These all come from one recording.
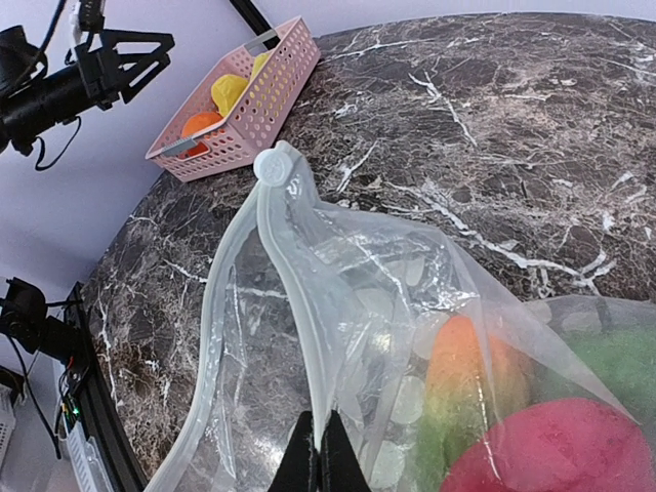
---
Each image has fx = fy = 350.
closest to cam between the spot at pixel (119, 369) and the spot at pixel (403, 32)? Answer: spot at pixel (119, 369)
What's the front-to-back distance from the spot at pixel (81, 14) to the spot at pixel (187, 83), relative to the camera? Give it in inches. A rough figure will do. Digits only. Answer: 17
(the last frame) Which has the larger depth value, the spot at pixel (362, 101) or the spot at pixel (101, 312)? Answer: spot at pixel (101, 312)
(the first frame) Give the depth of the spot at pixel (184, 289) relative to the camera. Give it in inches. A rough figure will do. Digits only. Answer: 15
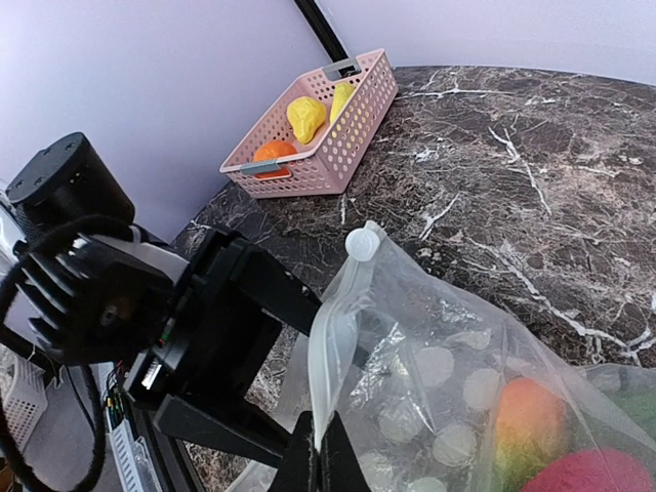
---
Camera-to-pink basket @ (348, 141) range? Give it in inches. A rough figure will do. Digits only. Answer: 18
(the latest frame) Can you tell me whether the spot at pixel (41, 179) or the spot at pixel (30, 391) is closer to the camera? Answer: spot at pixel (41, 179)
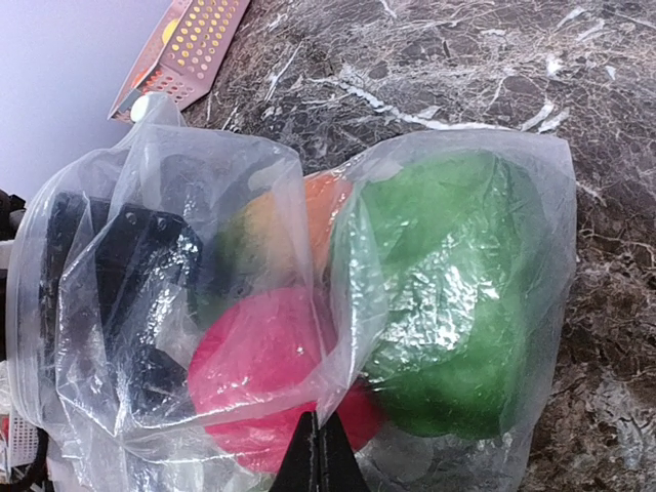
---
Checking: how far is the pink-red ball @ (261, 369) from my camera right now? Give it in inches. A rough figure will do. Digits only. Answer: 4
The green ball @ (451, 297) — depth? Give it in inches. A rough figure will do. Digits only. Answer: 3
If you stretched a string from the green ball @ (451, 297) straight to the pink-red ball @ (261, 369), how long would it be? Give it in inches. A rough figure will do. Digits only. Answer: 2
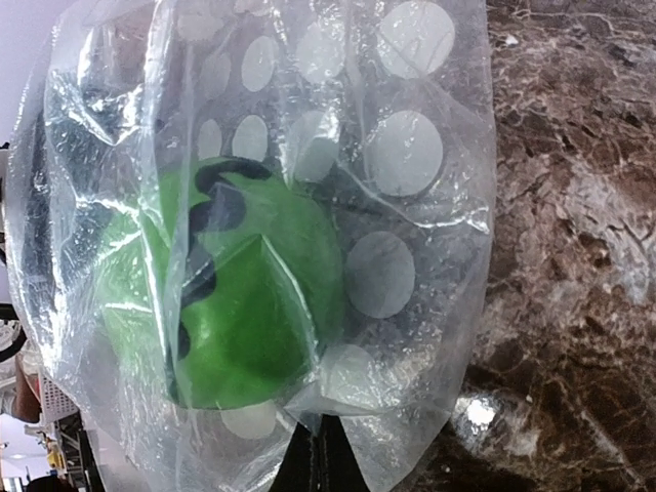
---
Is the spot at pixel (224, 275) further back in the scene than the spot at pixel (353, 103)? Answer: No.
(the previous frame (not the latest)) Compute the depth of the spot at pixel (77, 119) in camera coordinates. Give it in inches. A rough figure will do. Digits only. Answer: 23
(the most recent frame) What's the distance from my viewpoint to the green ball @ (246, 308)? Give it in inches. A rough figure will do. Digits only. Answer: 3
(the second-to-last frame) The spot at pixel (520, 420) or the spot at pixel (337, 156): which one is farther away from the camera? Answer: spot at pixel (337, 156)
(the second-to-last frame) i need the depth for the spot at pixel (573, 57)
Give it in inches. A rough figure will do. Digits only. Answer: 5
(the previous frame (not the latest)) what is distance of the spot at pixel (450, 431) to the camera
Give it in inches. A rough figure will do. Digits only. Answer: 3
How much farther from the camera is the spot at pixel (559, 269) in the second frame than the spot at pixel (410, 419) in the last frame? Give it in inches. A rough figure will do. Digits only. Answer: 6
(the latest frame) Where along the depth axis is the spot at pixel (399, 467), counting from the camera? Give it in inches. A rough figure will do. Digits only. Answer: 4
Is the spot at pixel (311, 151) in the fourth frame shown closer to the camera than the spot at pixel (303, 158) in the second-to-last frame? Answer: Yes.
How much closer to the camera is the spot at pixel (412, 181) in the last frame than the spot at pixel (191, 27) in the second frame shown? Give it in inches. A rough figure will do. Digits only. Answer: 19
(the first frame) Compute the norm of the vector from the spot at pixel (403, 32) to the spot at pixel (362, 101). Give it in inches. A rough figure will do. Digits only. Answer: 7
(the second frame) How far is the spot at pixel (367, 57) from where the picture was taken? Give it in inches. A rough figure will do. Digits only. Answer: 22
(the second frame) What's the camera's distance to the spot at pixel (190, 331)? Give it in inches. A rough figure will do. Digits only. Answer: 6
